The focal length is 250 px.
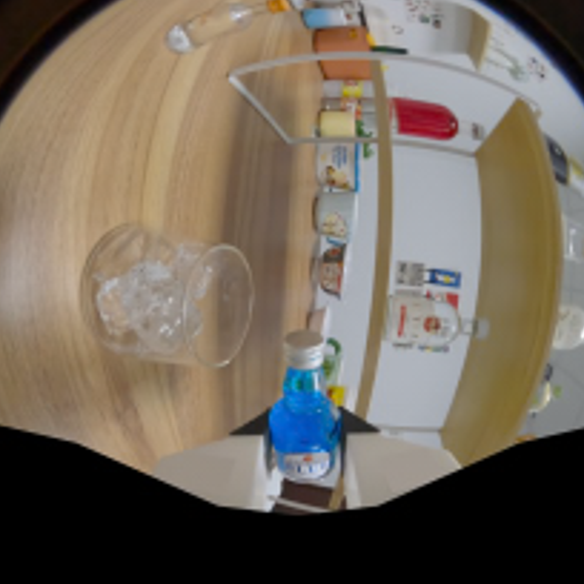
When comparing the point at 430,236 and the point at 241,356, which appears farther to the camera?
the point at 430,236

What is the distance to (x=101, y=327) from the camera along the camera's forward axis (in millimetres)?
112

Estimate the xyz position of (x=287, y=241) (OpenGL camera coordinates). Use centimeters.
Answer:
(-0.8, 8.7, -43.0)

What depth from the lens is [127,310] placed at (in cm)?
10.4

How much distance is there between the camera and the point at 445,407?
183.2 cm

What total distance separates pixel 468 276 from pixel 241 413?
204.7cm

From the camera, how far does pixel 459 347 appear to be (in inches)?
68.98

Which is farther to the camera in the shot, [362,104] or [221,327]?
[362,104]

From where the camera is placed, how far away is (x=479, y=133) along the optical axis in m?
0.14

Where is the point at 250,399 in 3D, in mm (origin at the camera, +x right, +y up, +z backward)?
(-62, -159, -343)

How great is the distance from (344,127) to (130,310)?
0.62 m

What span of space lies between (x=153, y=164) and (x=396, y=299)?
211 millimetres

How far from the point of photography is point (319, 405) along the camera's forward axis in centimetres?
10.2

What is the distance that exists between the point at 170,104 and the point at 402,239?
1962mm

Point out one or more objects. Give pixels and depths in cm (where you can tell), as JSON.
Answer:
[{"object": "wooden shelf", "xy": [496, 241], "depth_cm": 23.8}, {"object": "bench", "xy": [107, 156], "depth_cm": 10.1}, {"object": "blue bottle", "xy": [302, 416], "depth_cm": 10.1}, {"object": "clear spirit bottle", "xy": [427, 316]}]

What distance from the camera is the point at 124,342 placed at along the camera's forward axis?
11.4 cm

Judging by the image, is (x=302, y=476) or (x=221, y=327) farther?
(x=221, y=327)

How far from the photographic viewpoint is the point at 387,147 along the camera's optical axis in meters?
0.15
